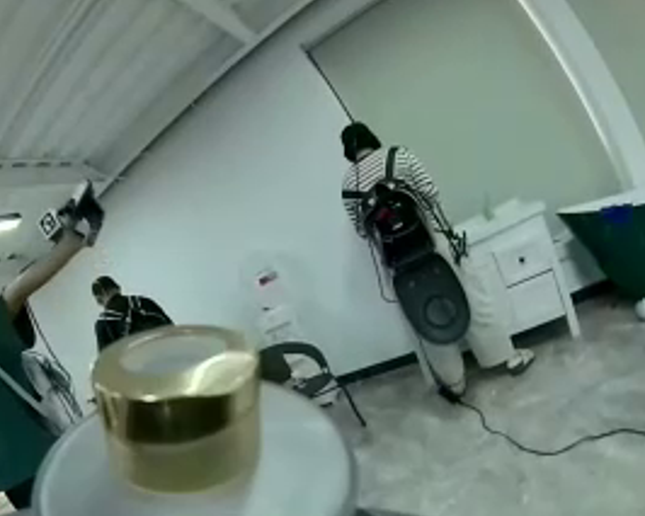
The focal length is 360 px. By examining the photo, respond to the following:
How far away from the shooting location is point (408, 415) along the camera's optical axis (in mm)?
2061

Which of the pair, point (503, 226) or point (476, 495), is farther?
point (503, 226)

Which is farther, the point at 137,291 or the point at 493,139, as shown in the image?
the point at 137,291

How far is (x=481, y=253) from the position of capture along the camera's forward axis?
84.69 inches

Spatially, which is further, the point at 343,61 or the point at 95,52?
the point at 343,61

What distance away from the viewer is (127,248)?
3.286 meters

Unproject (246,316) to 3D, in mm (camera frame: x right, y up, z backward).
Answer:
(-640, -490, -3064)

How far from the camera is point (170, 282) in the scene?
3.205 meters

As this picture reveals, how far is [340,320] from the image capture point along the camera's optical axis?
9.496ft

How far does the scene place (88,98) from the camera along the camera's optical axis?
2.231 metres

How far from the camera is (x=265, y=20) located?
2.491 meters

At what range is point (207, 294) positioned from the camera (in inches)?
123.10

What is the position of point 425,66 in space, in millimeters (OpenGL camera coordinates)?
(772, 1357, -2640)

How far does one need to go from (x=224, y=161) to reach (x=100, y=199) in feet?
4.839

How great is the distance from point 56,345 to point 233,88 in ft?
12.139

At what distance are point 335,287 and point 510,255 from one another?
1.251 metres

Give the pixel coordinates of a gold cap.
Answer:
(175,388)

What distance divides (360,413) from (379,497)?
0.904m
